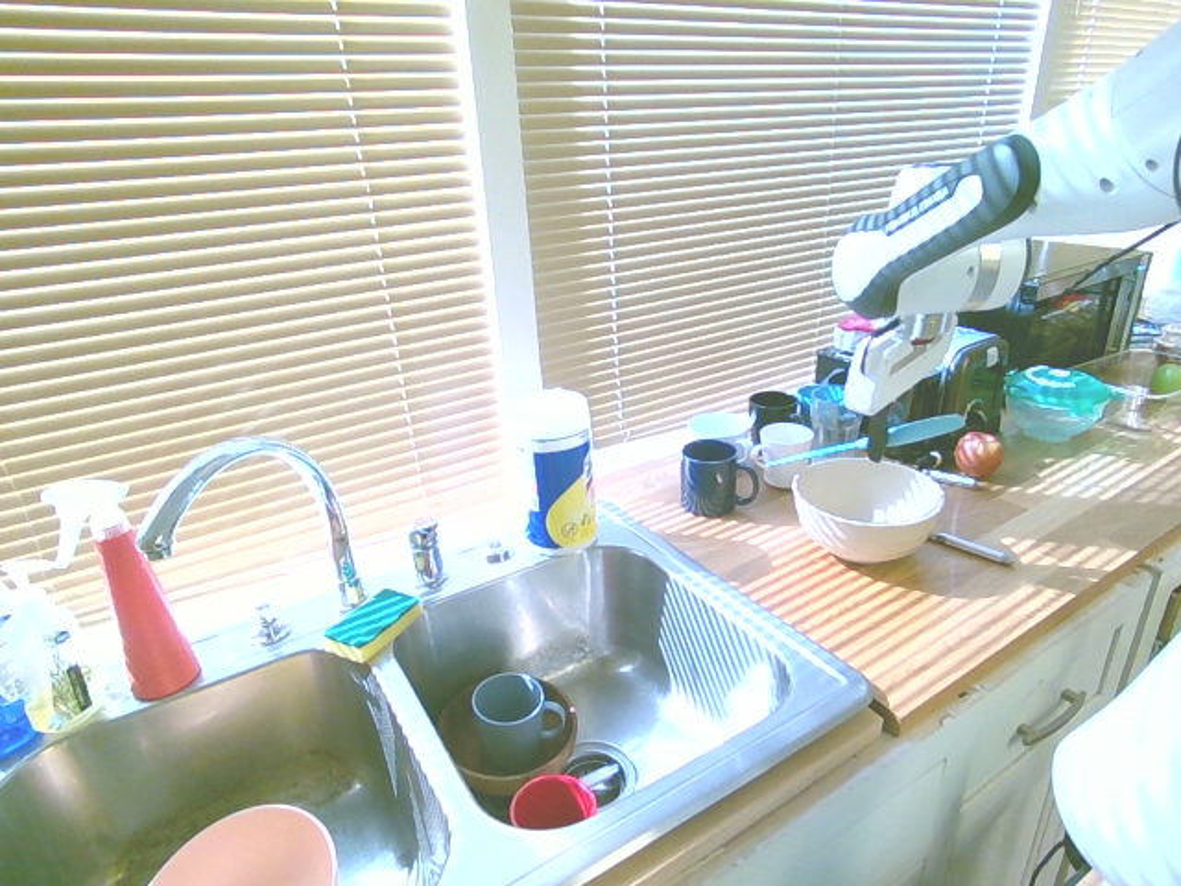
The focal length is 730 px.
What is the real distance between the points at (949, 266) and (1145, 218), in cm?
18.7
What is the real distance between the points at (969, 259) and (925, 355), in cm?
21.5
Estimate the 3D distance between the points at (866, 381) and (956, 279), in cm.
15.0
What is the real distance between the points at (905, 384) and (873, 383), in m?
0.09
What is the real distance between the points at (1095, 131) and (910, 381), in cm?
41.2
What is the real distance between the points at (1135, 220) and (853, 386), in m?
0.33
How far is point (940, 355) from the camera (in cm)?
88.9
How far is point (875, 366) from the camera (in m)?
0.77
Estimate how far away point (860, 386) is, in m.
0.79
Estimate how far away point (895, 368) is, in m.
0.81
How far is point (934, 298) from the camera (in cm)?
67.4
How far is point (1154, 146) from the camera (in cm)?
42.9
